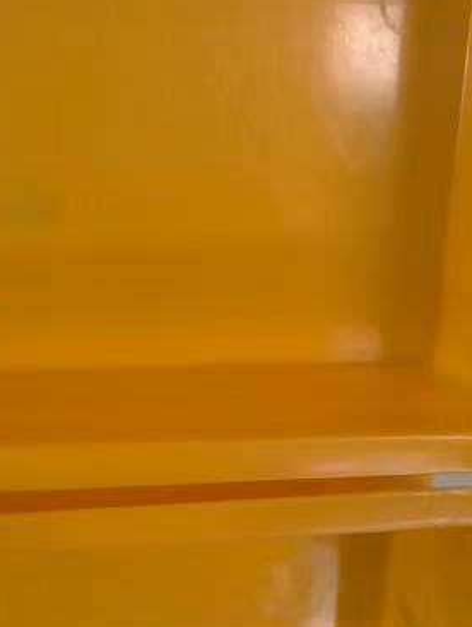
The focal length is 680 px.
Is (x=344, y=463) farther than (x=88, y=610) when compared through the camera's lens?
No

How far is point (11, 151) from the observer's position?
0.240 meters

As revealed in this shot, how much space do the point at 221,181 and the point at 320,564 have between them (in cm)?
17.5

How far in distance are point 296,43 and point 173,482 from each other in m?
0.161

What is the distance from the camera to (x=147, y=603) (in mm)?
290

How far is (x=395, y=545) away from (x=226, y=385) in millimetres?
119

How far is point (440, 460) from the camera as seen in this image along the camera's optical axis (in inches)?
8.98

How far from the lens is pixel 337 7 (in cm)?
25.3

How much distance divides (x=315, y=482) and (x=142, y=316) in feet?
0.300

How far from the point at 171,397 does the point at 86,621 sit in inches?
4.83

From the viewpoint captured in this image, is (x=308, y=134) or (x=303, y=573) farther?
(x=303, y=573)

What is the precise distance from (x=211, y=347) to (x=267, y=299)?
2.9 centimetres

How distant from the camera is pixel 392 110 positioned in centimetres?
26.6

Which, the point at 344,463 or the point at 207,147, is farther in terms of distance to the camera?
the point at 207,147

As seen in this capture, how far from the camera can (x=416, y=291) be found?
0.935ft

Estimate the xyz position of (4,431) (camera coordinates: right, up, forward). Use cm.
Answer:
(-7.5, -3.8, 21.0)

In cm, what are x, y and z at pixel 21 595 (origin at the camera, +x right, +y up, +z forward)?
(-9.3, -12.3, 27.8)

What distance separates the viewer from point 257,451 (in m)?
0.215

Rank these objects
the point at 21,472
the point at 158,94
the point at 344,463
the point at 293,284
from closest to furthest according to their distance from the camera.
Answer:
1. the point at 21,472
2. the point at 344,463
3. the point at 158,94
4. the point at 293,284

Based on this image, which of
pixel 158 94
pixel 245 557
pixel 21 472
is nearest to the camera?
pixel 21 472

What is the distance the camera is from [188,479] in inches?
8.30

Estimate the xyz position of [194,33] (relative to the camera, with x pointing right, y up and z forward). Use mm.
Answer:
(-15, 98, 245)

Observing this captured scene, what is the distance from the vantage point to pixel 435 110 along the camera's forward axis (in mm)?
269
